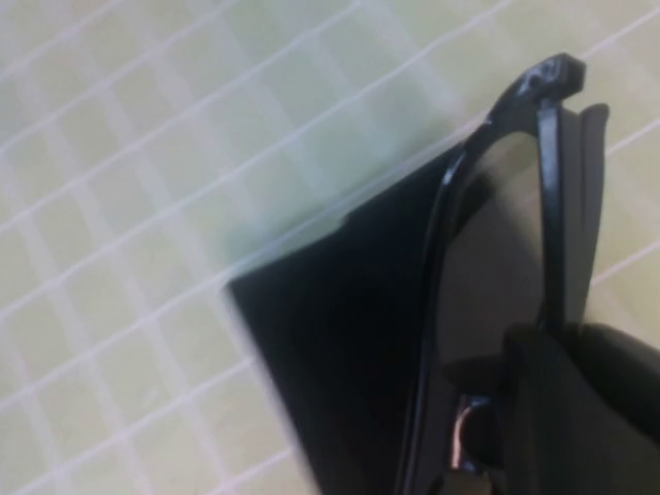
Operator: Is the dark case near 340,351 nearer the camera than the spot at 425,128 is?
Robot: yes
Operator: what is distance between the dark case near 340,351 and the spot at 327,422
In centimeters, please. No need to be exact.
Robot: Close to 3 centimeters.
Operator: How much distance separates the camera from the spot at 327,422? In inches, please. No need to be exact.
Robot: The spot at 327,422 sits about 10 inches away.
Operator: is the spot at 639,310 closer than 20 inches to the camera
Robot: yes
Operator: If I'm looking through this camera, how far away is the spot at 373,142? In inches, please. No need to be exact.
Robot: It's about 13 inches away.
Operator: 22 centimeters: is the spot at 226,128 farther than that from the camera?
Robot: yes
